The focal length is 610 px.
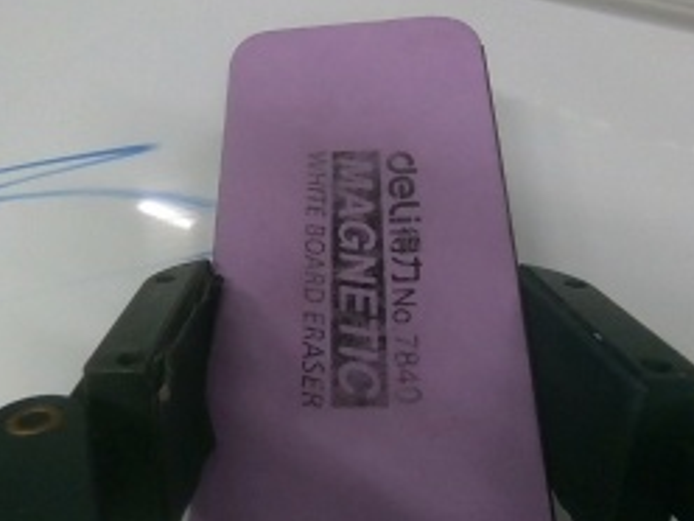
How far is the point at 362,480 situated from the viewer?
77mm

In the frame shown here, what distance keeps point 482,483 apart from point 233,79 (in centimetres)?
7.5

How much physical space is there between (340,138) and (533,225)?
0.185ft

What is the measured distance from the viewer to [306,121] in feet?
0.327

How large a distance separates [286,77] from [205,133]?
5.3 centimetres

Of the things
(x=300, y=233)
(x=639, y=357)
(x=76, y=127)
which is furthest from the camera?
(x=76, y=127)

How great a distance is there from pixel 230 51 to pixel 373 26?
0.067 meters

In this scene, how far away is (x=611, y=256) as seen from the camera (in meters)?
0.130

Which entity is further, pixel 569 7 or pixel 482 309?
pixel 569 7

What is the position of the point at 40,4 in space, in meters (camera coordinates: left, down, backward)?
(0.091, -0.076, -0.176)

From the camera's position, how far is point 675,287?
0.416 ft

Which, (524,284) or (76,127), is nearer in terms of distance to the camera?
(524,284)

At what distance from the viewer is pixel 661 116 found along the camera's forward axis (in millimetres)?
146

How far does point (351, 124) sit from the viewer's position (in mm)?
99

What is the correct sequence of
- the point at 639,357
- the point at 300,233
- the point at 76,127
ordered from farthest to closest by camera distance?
the point at 76,127 > the point at 300,233 > the point at 639,357

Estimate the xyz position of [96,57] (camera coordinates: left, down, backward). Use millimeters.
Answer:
(69, -56, -164)

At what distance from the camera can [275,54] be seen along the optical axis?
107 mm

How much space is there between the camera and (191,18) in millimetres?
168

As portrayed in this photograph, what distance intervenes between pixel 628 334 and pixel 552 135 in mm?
81

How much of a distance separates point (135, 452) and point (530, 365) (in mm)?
51

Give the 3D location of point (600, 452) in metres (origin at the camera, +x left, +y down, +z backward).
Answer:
(-0.029, 0.022, -0.072)

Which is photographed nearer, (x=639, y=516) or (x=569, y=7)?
(x=639, y=516)

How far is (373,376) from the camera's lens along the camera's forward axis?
82 millimetres
